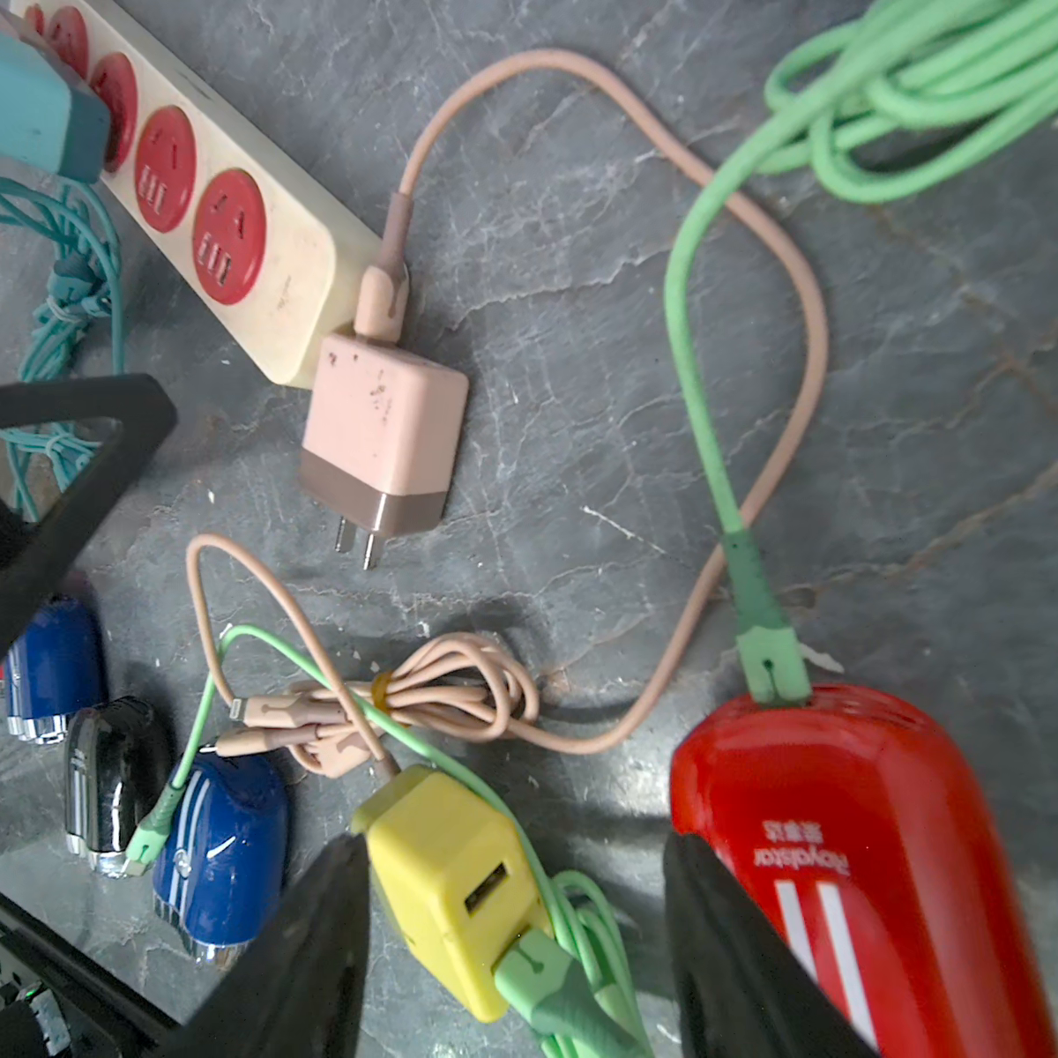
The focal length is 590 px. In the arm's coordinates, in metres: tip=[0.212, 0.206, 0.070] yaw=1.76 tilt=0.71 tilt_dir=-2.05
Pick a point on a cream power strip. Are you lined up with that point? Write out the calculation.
Cream power strip: at (261, 240)
Spot straight below the gripper: (661, 733)
Gap right in the image ~ -0.111 m
Gap up in the image ~ 0.125 m
Image right, in the arm's axes = (cos(yaw), sin(yaw)) = (cos(1.76), sin(1.76)) = (-0.188, 0.982)
Image up, in the arm's axes = (-sin(yaw), cos(yaw)) = (-0.982, -0.188)
Move = gap right * image right + gap up * image up = -0.111 * (-0.188, 0.982) + 0.125 * (-0.982, -0.188) = (-0.102, -0.133) m
Goal = tip + move = (0.212, 0.206) + (-0.102, -0.133) = (0.110, 0.073) m
Distance to move = sqrt((-0.102)**2 + (-0.133)**2) = 0.168 m
Lined up (within 0.02 m)? 0.168 >= 0.02, so no
